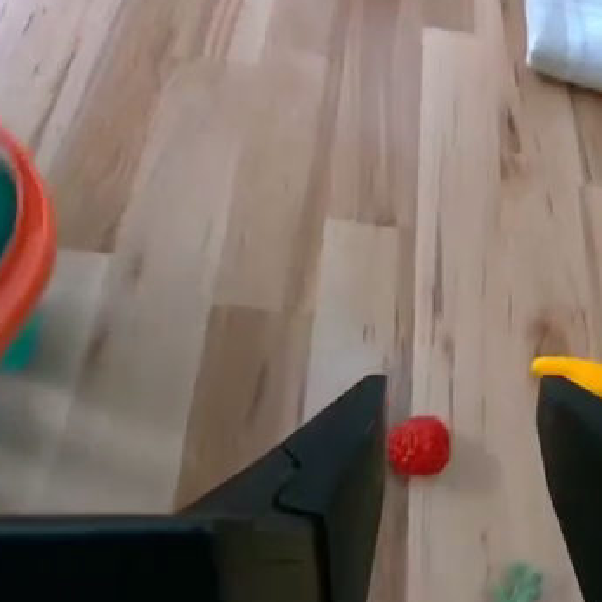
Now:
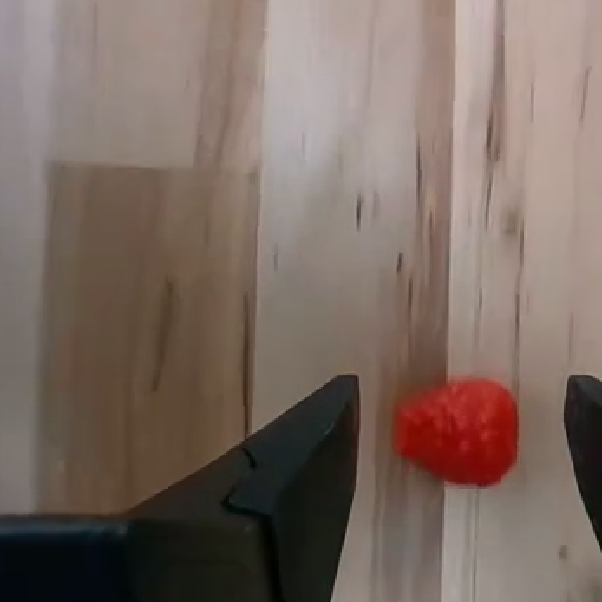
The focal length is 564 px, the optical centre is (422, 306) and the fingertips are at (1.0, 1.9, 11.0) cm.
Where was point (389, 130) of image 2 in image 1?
[381, 297]
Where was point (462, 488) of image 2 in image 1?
[419, 488]
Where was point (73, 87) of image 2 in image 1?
[228, 272]
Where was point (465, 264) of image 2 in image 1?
[421, 363]
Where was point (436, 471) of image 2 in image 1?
[404, 474]
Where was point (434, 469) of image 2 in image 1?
[403, 473]
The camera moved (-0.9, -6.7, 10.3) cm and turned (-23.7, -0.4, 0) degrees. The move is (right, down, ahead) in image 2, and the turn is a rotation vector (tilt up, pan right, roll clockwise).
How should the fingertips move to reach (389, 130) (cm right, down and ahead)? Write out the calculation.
Match in image 1: (381, 297)
Lens distortion: small
With the camera's turn undone = (381, 297) rotated by (23.7, 0.4, 0) degrees = (381, 48)
Shift in y = 48 - 130 = -82 px
Pixels from centre = 48 - 306 = -258 px
Depth = (focal length · move down - pixels from centre · move ahead) / shift = (564 · (-6.7) - (-258) · 10.3) / (-82) = (-3778.8 - (-2657.4)) / (-82) = -1121.4 / (-82) = 13.7 cm
Right of the camera = (x - centre x) · depth / focal length = (389 - 422) · 13.7 / 564 = -0.8 cm
Down from the camera = (y - centre y) · depth / focal length = (130 - 306) · 13.7 / 564 = -4.3 cm
Offset = (right, down, depth) - fingertips = (-0.8, -4.3, 13.7) - (1.0, 1.9, 11.0) = (-1.8, -6.2, 2.7) cm
If I closed now, would that point be between the fingertips? no
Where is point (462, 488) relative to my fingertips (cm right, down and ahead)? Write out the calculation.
Match in image 1: (419, 488)
Lens distortion: small
With the camera's turn undone = (419, 488) rotated by (23.7, 0.4, 0) degrees = (423, 249)
Shift in y = 249 - 488 = -239 px
Pixels from centre = 249 - 306 = -57 px
Depth = (focal length · move down - pixels from centre · move ahead) / shift = (564 · (-6.7) - (-57) · 10.3) / (-239) = (-3778.8 - (-587.1)) / (-239) = -3191.7 / (-239) = 13.4 cm
Right of the camera = (x - centre x) · depth / focal length = (462 - 422) · 13.4 / 564 = 1.0 cm
Down from the camera = (y - centre y) · depth / focal length = (488 - 306) · 13.4 / 564 = 4.3 cm
Offset = (right, down, depth) - fingertips = (1.0, 4.3, 13.4) - (1.0, 1.9, 11.0) = (0.0, 2.4, 2.4) cm
If I closed now, would that point be between the fingertips? no
